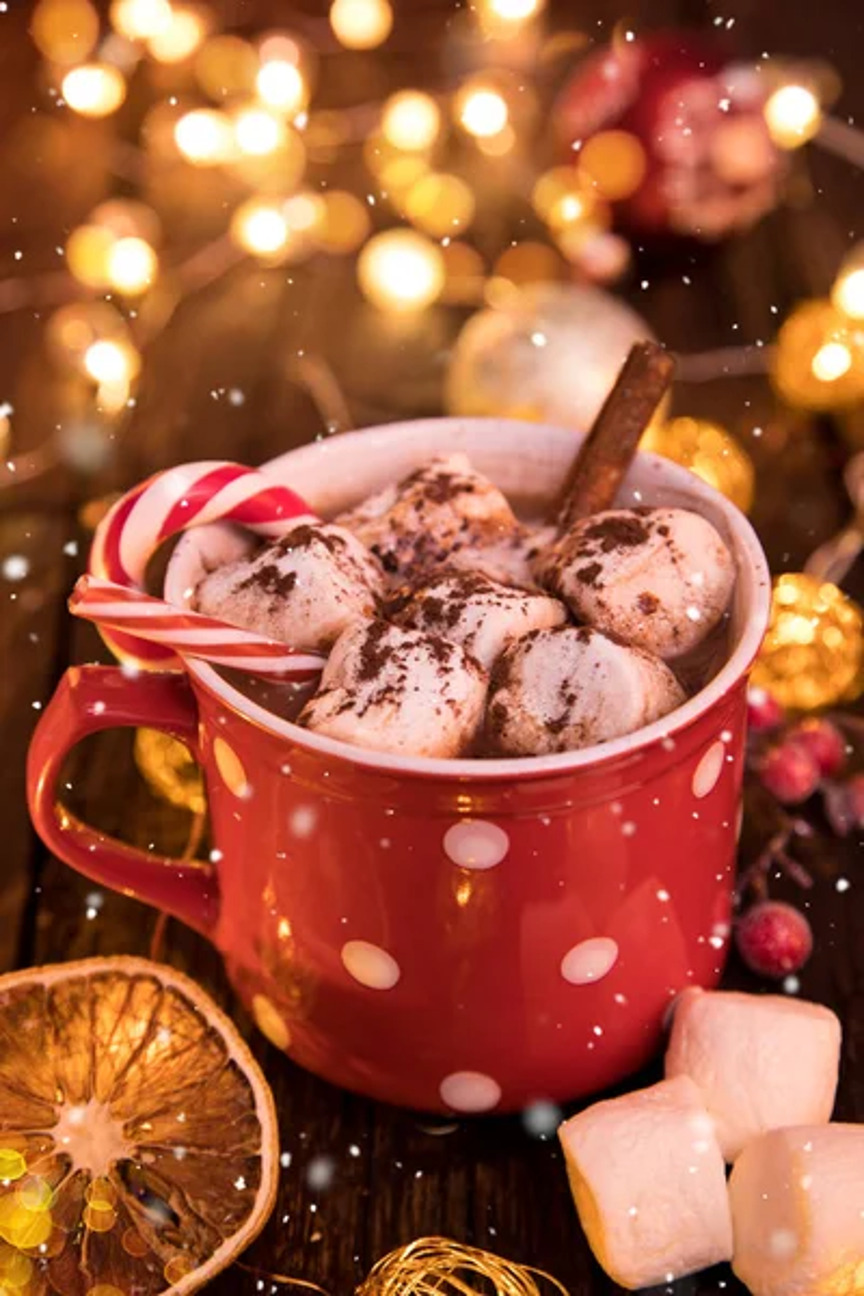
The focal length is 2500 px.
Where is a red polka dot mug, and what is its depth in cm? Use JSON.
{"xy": [439, 847], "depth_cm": 37.1}
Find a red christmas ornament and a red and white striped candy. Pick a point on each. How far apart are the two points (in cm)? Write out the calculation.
Red christmas ornament: pixel (679, 132), depth ≈ 55.2 cm
Red and white striped candy: pixel (189, 631), depth ≈ 38.2 cm
Difference in the image plane ≈ 14.4 cm
Depth difference = 55.2 - 38.2 = 17.0 cm
Distance = √(difference in the image plane² + depth difference²) = √(14.4² + 17.0²) = 22.3 cm
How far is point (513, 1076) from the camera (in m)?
0.404
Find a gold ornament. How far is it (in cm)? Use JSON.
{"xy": [707, 456], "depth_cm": 52.3}
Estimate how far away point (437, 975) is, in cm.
38.8
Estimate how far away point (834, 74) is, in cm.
63.8
